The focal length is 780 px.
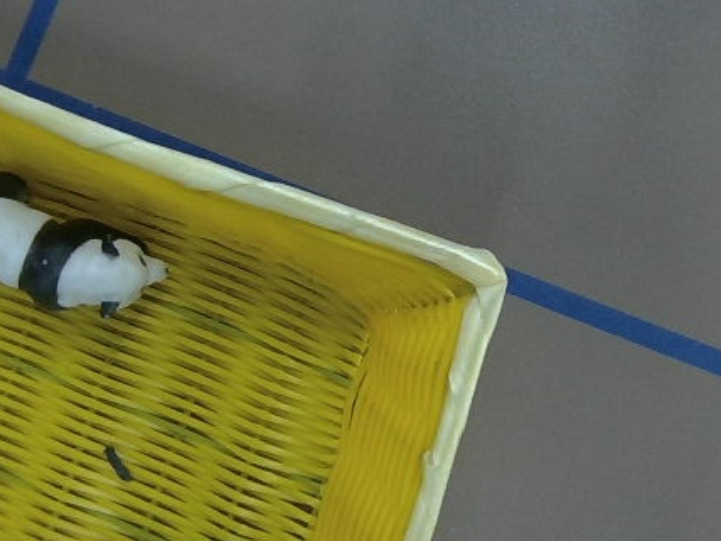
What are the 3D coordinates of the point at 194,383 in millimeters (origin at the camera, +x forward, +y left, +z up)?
(319, 68, -46)

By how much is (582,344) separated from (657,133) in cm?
9.2

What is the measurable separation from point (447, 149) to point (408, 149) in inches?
0.63

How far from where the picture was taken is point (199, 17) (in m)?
0.324

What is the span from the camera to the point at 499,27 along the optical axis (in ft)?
1.049

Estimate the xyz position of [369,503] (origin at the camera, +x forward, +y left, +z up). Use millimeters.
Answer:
(277, -3, -82)

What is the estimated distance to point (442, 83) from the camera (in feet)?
1.052

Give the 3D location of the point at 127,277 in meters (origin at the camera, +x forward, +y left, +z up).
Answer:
(0.285, 0.085, -0.002)

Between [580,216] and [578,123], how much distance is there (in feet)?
0.126

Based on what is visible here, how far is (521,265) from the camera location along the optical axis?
1.048ft

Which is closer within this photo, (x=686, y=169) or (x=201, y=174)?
(x=201, y=174)

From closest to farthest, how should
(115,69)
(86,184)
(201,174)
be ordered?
(201,174) < (86,184) < (115,69)

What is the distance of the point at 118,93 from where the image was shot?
1.067 feet

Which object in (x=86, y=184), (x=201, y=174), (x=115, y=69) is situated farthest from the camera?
(x=115, y=69)

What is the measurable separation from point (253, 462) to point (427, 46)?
0.184 meters

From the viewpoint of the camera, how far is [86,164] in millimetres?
276

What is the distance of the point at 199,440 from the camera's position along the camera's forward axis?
0.318 meters

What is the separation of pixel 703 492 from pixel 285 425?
0.567 ft

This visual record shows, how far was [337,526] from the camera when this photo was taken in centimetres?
29.4

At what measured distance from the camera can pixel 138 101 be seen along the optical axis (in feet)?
1.066

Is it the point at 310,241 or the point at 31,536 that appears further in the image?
the point at 31,536

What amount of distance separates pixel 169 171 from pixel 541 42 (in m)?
0.165
